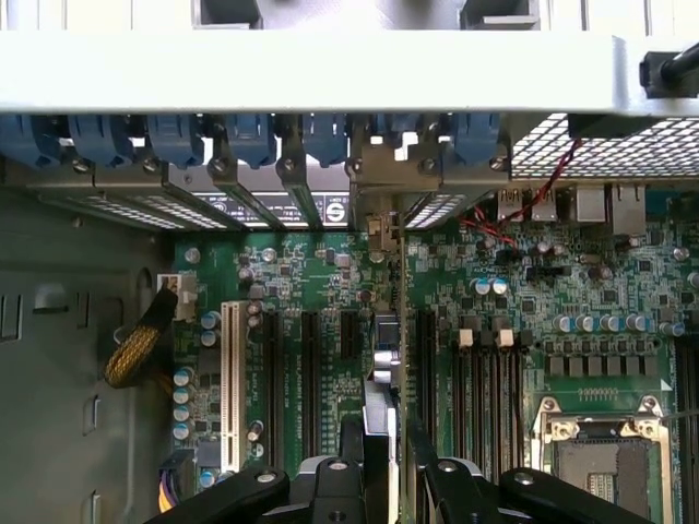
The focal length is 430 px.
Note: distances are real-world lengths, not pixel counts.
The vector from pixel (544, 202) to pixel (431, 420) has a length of 5.1 inches.
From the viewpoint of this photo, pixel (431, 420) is 8.9 inches away.
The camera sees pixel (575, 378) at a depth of 9.2 inches.
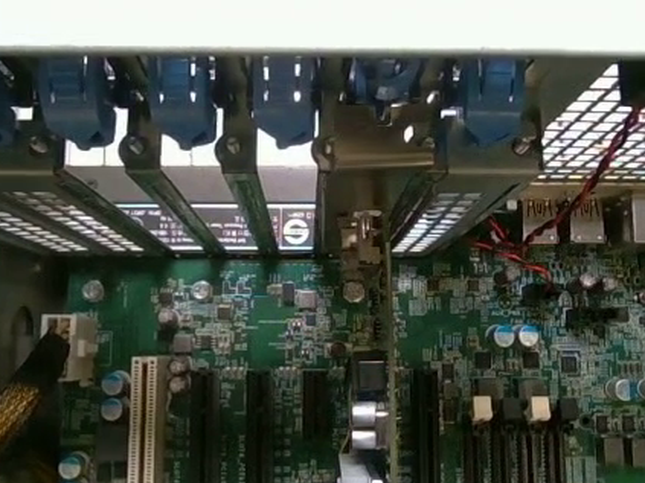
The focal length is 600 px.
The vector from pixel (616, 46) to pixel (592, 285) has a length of 6.1 inches.
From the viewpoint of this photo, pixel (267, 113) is 4.6 inches away.
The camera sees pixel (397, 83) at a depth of 4.7 inches.
